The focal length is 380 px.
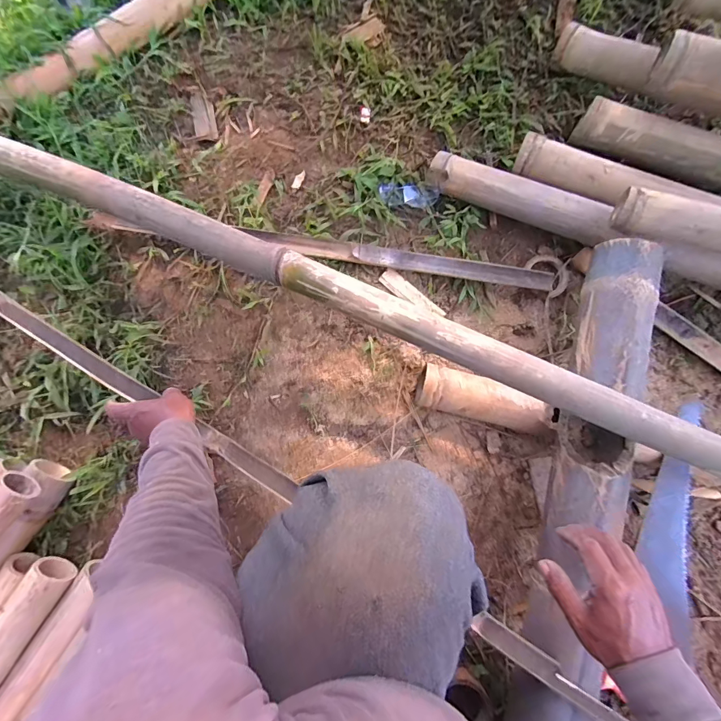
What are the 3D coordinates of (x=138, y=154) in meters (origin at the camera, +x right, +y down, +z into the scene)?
(-0.419, -0.389, 0.721)

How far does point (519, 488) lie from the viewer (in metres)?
0.64

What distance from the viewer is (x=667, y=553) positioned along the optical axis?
59.6cm

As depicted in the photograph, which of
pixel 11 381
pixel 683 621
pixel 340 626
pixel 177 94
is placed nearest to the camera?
pixel 340 626

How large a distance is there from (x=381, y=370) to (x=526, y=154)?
482 mm

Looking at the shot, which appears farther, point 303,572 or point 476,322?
point 476,322

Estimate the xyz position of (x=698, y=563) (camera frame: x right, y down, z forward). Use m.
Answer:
(0.544, 0.328, 0.617)

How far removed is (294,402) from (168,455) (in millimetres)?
250

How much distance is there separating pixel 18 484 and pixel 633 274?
92.8cm

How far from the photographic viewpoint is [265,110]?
0.79 metres

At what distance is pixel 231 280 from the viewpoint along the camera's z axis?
699 millimetres

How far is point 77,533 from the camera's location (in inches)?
23.82

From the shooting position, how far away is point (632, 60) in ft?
2.34

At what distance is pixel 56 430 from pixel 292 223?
1.808 feet

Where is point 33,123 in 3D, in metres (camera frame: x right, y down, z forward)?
(-0.619, -0.449, 0.722)

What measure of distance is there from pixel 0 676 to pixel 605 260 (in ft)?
3.33

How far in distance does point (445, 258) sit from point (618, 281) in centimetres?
27.3

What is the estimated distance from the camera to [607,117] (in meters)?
0.71

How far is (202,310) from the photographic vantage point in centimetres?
69.0

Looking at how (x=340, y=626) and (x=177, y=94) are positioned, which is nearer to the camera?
(x=340, y=626)

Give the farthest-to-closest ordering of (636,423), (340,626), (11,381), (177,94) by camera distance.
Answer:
(177,94), (11,381), (636,423), (340,626)

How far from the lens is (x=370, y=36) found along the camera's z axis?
2.740 ft
